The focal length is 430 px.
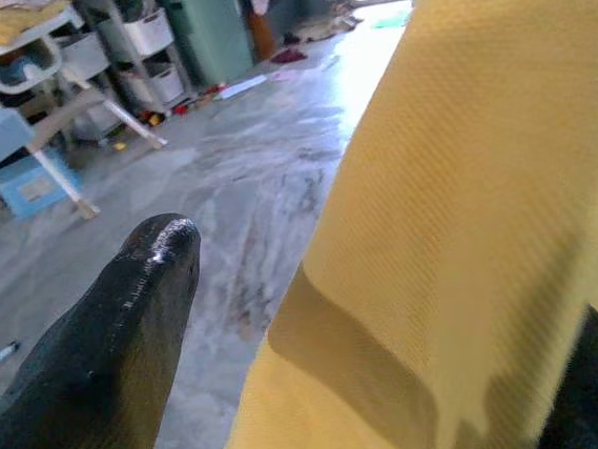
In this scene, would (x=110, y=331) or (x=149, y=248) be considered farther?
(x=149, y=248)

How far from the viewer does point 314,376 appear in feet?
0.33

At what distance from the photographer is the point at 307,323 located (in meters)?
0.10

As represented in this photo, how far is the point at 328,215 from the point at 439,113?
32mm

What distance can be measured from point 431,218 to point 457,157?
11 millimetres

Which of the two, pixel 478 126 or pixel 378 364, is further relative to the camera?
pixel 378 364

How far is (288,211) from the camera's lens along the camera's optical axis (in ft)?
4.42

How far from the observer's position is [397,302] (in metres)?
0.08

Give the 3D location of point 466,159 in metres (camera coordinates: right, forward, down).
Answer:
(0.027, 0.068, -0.010)

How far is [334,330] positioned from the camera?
0.09 m

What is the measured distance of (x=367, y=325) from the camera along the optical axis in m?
0.09

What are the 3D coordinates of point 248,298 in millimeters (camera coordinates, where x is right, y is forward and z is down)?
(-132, 1122, 192)

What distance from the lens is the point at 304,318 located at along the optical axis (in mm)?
96

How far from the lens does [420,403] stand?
0.269 feet

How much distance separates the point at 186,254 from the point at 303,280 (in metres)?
0.03

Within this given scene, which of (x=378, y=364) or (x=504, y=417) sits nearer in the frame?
(x=504, y=417)

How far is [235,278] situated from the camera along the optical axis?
3.880 feet

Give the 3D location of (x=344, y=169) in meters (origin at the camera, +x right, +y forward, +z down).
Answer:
(0.009, 0.087, -0.011)

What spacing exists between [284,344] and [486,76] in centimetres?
6.9

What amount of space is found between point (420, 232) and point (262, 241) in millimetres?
1206
